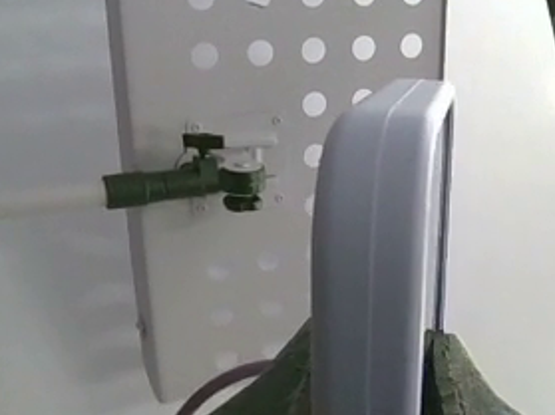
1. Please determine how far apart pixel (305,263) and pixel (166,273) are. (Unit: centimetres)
11.8 centimetres
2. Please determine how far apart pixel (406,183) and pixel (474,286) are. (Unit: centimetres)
79.4 centimetres
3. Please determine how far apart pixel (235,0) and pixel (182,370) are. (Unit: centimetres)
30.5 centimetres
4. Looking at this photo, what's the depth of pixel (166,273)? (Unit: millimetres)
640 millimetres
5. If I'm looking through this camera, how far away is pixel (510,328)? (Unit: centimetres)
86.4 centimetres
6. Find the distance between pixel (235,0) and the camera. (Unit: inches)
23.3 inches
